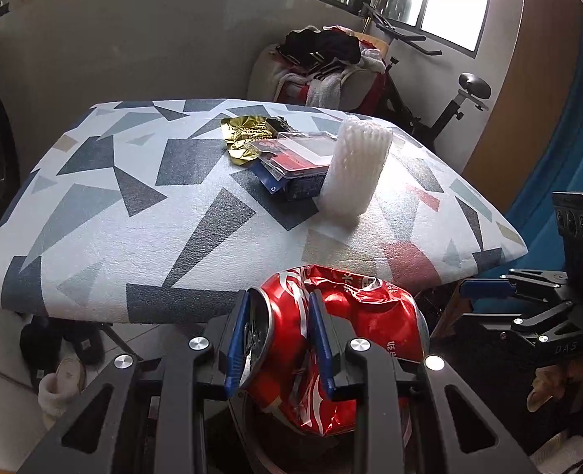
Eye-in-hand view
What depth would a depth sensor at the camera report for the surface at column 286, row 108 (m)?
0.606 metres
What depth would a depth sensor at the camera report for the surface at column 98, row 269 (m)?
0.192 metres
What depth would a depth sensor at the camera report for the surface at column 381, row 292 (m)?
0.141 metres
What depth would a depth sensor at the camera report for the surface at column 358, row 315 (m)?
0.130 metres
